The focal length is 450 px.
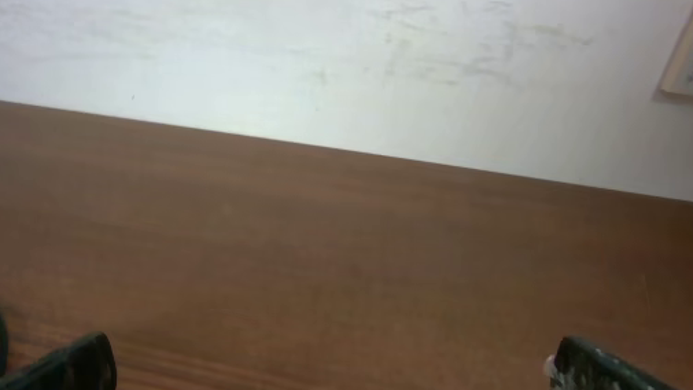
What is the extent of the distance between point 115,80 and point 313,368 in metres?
0.520

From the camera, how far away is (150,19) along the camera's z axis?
1.882 ft

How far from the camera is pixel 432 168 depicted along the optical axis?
0.616 meters

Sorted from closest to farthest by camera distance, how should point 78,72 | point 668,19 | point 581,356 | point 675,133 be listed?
point 581,356 → point 668,19 → point 675,133 → point 78,72

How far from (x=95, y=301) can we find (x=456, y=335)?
277 millimetres

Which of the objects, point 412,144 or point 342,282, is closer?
point 342,282

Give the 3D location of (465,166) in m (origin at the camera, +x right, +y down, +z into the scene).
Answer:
(0.166, -0.039, 0.628)

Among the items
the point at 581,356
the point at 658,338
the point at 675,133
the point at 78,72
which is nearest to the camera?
the point at 581,356

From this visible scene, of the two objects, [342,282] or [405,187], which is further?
[405,187]

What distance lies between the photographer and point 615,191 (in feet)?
2.041

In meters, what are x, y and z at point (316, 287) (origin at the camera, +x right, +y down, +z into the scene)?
(-0.026, 0.078, 0.373)

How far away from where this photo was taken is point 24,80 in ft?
2.071

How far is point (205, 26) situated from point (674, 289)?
60.3 cm

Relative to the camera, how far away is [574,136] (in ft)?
1.945

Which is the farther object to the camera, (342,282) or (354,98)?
(354,98)

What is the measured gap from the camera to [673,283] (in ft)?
1.448

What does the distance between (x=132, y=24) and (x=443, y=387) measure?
22.47 inches

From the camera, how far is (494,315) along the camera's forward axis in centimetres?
37.1

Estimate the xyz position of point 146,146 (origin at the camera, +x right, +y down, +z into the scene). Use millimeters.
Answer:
(-262, -64, 574)

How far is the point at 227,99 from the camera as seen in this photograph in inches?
24.21

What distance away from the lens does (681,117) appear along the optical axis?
0.568 m

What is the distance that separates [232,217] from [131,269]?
0.377ft

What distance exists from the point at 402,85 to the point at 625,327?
0.364m
